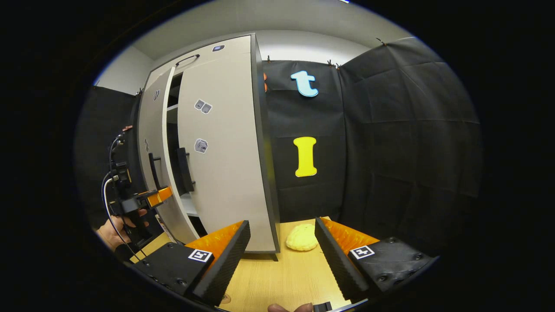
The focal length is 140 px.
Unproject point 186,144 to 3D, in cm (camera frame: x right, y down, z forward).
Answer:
(-28.6, -5.2, 36.4)

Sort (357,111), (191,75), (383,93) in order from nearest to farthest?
(191,75)
(383,93)
(357,111)

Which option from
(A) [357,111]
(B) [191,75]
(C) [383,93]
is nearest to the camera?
(B) [191,75]

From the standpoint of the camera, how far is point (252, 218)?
403 mm

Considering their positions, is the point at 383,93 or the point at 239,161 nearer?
the point at 239,161

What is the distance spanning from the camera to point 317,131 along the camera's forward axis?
1.010 m

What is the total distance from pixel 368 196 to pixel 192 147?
1068 millimetres

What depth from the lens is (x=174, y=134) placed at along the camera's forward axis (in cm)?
62.5

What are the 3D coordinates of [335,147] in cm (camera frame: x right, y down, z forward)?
(45.7, -10.9, 103.4)

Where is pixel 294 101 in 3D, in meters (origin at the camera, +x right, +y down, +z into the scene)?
(0.126, -0.503, 0.974)

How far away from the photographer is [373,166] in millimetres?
778

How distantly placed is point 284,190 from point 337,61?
1.505 metres

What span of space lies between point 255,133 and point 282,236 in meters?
0.646

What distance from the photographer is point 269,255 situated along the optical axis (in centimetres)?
51.0

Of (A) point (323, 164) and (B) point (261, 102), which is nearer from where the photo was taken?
(B) point (261, 102)

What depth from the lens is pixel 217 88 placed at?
0.343m

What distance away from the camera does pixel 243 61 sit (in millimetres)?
334

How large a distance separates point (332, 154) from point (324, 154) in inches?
2.90

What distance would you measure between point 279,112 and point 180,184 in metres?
0.860

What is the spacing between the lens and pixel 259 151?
370 mm

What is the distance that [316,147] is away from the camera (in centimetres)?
101.9

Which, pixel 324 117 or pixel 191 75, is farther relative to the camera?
pixel 324 117

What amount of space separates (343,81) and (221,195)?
131.6 cm
